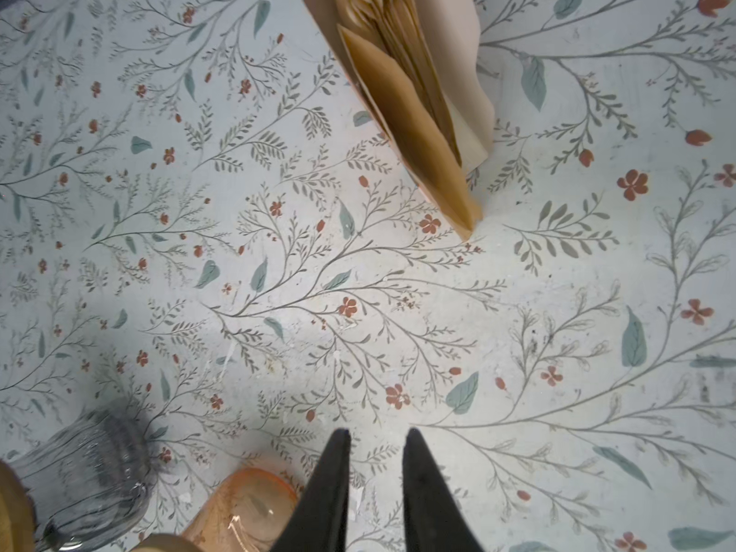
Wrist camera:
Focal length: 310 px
In the real scene, the spot at (120, 511) and the spot at (67, 172) are separated by 14.0 inches, point to point.
The straight-line distance between the spot at (524, 370) and the spot at (648, 67) is 7.7 inches.
The camera is separated from the spot at (524, 370) by 8.3 inches.
The camera's distance to the spot at (67, 172) comes out to 15.0 inches.
Ranking the spot at (648, 67) and the spot at (415, 491) by depth, the farther comes out as the spot at (648, 67).
The distance between the lens and the spot at (559, 530) is 8.0 inches.
Judging by eye, the spot at (722, 381) is 6.9 inches from the camera.
